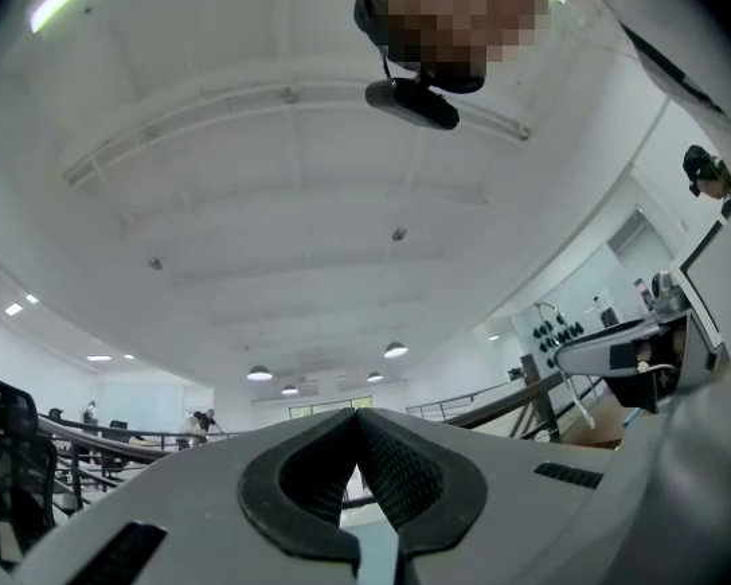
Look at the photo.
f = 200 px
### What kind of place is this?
A large white indoor room with railings

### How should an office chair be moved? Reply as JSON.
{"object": "office chair", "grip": "hold the backrest firmly", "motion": "push slowly", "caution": "keep clear of the railing"}

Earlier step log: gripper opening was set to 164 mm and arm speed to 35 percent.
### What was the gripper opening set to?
164 mm

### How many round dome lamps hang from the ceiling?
Four

### Tell me the distance between the spot at column 198, row 421 and the round ceiling lamps at column 261, row 374. In feet, please.
About 7.0 feet.

### how far away is the spot at column 278, row 238 from the camera in this shot
In feet, please.
About 9.1 feet.

